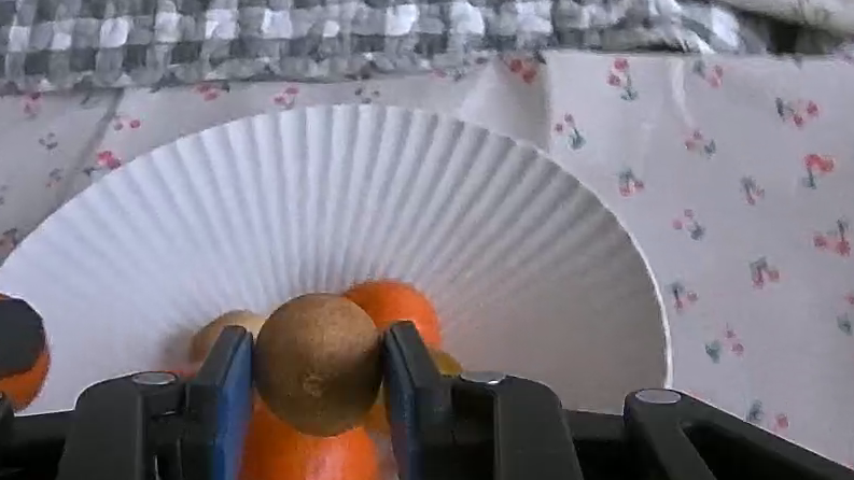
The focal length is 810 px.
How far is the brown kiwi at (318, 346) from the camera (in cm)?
13.6
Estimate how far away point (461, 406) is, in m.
0.098
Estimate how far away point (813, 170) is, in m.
0.267
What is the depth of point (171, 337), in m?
0.265
